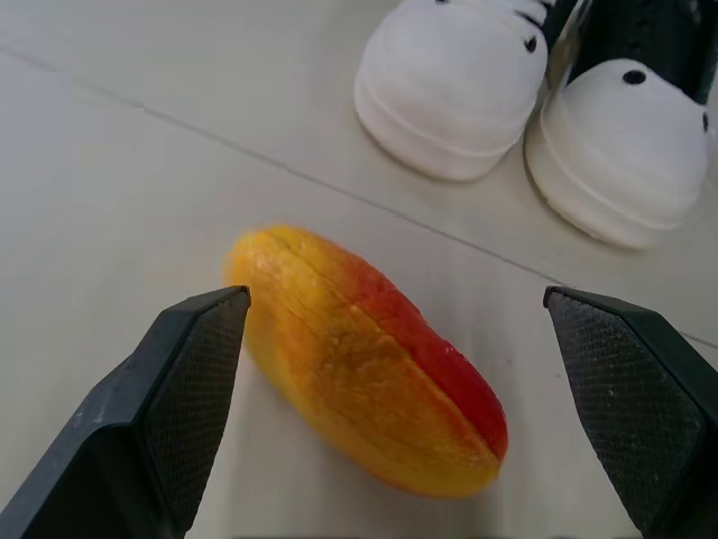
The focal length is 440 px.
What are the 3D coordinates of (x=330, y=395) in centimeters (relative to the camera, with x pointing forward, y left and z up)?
(11.8, 0.8, -3.3)

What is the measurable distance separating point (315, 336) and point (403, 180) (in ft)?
0.414

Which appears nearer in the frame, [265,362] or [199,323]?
[199,323]

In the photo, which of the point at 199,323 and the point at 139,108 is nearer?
the point at 199,323

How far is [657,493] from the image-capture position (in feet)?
0.206

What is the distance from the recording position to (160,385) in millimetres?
61

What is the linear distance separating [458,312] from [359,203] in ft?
0.220

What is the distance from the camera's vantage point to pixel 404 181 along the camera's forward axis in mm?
222

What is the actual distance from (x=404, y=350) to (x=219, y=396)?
0.162 ft

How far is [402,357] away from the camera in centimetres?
11.3

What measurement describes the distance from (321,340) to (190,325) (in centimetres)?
5.0

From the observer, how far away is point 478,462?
111 mm

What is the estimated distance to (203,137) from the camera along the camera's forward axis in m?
0.209

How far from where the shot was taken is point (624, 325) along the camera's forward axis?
0.073 m

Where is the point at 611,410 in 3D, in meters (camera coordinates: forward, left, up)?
(0.076, -0.043, -0.024)

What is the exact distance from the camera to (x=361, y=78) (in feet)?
0.732

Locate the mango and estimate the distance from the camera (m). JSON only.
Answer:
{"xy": [364, 370], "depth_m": 0.115}
